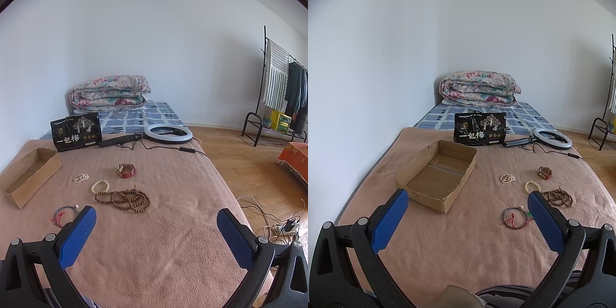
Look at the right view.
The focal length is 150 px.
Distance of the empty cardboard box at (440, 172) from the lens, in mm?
489 mm.

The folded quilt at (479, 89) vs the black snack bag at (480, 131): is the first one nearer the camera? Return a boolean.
False

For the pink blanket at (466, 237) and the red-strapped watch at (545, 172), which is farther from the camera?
The red-strapped watch.

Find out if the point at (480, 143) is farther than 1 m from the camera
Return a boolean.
False

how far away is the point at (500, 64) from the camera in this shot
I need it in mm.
1423 mm.

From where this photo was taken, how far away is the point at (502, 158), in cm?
57.7 cm.

